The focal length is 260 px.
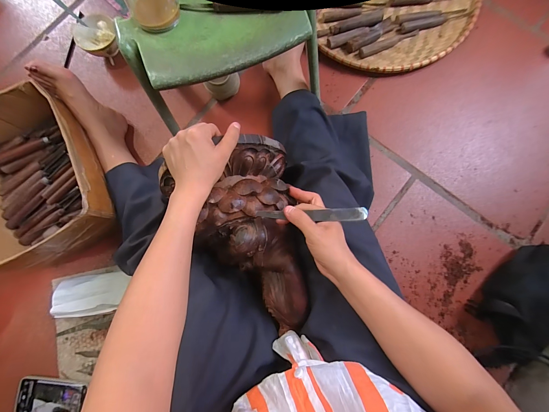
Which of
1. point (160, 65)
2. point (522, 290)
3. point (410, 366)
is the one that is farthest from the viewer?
point (522, 290)

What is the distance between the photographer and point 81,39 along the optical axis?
24.78 inches

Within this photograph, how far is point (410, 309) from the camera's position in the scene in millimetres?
327

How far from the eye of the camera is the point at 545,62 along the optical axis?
0.62 m

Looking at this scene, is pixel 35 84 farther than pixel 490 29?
No

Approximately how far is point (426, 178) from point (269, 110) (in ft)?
1.34

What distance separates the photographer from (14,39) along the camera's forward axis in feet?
2.31

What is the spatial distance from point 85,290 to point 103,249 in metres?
0.10

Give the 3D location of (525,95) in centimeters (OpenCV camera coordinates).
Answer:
(59.3, -26.2, 61.3)

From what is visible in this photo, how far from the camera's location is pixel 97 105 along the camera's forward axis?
1.886 feet

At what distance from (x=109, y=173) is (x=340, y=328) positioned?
21.03 inches

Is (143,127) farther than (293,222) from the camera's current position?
Yes

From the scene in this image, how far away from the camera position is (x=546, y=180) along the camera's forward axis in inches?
22.99

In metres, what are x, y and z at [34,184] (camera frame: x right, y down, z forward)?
(-0.520, -0.046, 0.562)

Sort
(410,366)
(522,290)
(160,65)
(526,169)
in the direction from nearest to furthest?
(410,366), (160,65), (522,290), (526,169)

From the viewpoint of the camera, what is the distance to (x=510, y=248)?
0.57m

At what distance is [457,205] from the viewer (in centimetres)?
58.9

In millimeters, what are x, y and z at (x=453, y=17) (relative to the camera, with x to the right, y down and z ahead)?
(445, -467, 642)

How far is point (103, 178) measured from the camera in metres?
0.55

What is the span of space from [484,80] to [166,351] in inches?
33.18

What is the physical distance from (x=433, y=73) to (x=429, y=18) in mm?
140

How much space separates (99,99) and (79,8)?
261mm

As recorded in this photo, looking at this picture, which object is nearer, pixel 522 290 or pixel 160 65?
pixel 160 65
